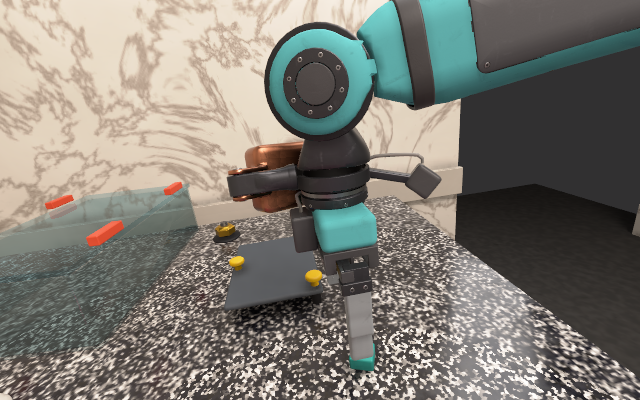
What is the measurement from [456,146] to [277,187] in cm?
100.1

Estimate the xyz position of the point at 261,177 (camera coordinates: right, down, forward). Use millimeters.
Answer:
(-51, -20, 258)

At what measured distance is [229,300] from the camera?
0.475m

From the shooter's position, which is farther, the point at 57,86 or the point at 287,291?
the point at 57,86

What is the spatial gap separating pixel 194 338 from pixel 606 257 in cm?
253.1

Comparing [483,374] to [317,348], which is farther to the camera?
[317,348]

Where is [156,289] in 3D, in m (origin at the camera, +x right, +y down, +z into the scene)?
(-0.326, 0.178, 0.588)

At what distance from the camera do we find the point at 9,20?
78.2cm

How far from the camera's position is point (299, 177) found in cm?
25.9

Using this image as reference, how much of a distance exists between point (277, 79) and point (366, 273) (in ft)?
0.535

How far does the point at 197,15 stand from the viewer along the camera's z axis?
0.842 metres

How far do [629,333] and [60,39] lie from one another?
2.448 m

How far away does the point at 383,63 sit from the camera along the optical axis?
210 millimetres

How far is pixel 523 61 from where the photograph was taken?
0.663 ft

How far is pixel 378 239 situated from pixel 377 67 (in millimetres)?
518

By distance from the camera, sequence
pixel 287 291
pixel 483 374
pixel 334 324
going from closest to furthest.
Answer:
pixel 483 374 < pixel 334 324 < pixel 287 291

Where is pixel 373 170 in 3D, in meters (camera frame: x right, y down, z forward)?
(0.049, -0.027, 0.269)

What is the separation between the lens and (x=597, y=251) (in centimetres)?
199.3

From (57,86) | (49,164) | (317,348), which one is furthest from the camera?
(49,164)

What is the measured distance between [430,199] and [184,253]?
87.2 cm

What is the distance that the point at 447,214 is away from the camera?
1167 millimetres

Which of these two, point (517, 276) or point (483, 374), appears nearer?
point (483, 374)

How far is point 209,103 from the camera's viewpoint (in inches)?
36.06
